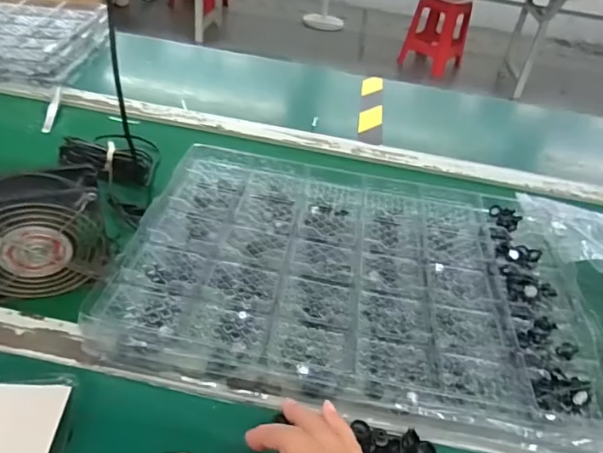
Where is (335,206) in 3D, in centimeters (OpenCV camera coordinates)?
(4.1, -2.4, 59.5)

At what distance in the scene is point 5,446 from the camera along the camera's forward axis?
335 millimetres

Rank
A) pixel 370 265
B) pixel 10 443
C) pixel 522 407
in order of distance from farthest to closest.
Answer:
pixel 370 265
pixel 522 407
pixel 10 443

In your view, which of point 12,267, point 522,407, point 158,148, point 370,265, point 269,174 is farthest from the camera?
point 158,148

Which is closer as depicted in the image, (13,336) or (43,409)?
(43,409)

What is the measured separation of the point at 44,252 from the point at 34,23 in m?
0.684

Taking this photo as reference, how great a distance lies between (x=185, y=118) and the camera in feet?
2.564

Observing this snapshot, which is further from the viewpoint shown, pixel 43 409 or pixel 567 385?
pixel 567 385

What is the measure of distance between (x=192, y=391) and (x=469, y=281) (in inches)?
11.64

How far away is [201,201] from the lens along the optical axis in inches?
22.03

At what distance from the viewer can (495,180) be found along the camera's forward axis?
74.9 cm

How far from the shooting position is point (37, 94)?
31.79 inches

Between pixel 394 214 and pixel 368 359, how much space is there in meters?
0.223

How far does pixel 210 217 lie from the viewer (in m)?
0.540

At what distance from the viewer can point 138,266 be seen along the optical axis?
0.456m

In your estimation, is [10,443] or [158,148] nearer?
[10,443]

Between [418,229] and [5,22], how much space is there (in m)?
0.853

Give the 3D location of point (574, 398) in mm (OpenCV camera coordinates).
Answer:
(217, 137, 397)

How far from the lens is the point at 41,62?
2.649ft

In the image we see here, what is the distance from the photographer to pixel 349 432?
1.064 ft

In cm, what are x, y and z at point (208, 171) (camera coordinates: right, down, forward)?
(-11.3, -6.7, 60.5)

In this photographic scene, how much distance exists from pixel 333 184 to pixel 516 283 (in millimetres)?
235

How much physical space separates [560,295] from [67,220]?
47.9 centimetres
